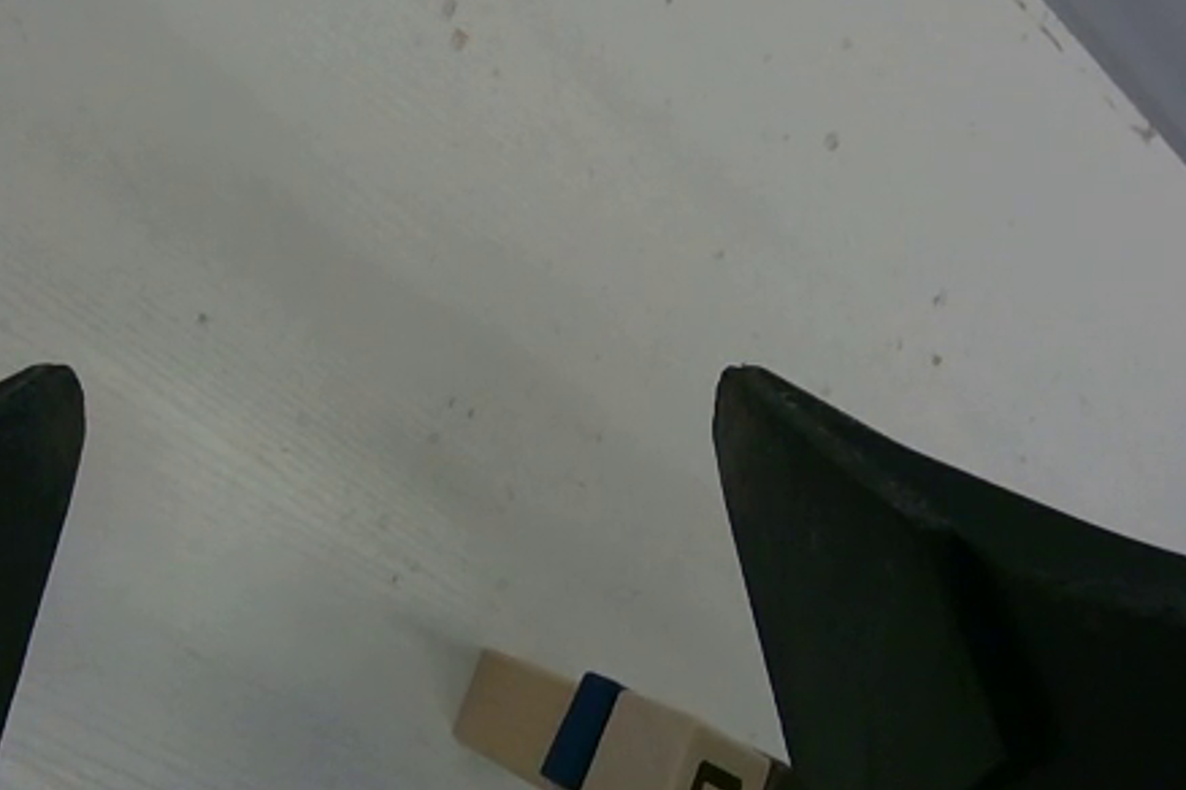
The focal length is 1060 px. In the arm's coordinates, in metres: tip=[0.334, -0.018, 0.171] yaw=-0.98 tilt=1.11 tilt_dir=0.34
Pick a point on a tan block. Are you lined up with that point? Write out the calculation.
Tan block: pixel (678, 780)
Where the gripper would land, going straight down: (127, 467)
Offset right in the picture: about 0.124 m
Offset up in the picture: about -0.079 m
Picture right, in the arm's axes = (cos(yaw), sin(yaw)) = (cos(-0.98), sin(-0.98)) = (0.557, -0.830)
Picture up, in the arm's axes = (-sin(yaw), cos(yaw)) = (0.830, 0.557)
Move = offset right * picture right + offset up * picture up = 0.124 * (0.557, -0.830) + (-0.079) * (0.830, 0.557) = (0.003, -0.147) m
Goal = tip + move = (0.334, -0.018) + (0.003, -0.147) = (0.337, -0.165) m
Length of the move = sqrt(0.003^2 + (-0.147)^2) = 0.147 m
Lined up (within 0.02 m)? 0.147 >= 0.02, so no
